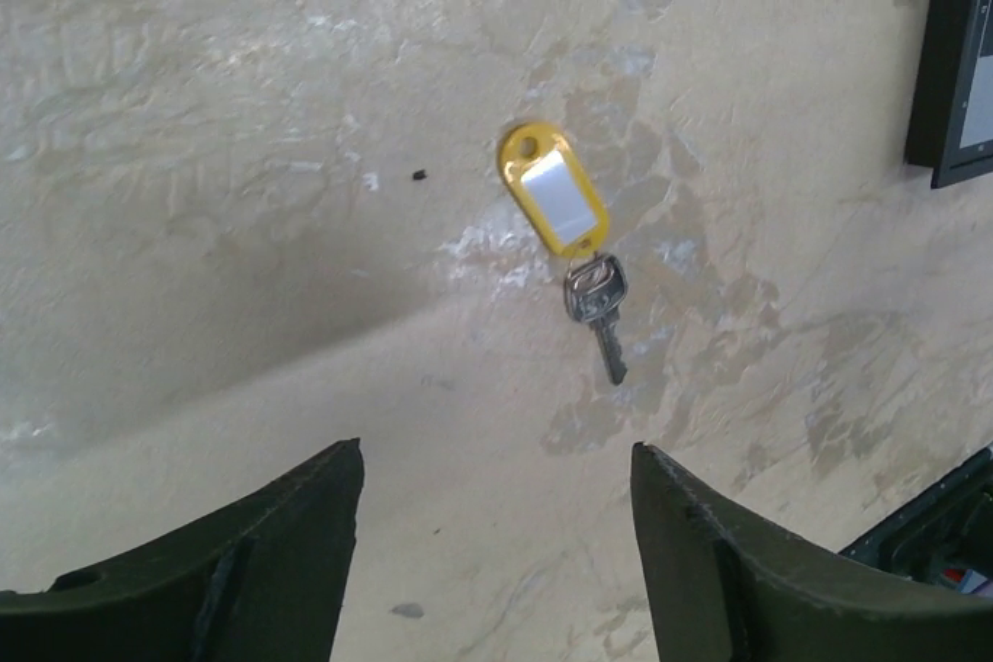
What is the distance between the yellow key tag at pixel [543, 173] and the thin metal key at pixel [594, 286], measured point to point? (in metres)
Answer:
0.046 m
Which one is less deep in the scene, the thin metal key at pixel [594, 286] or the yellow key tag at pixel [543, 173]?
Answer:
the yellow key tag
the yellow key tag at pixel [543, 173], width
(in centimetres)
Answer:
2.3 cm
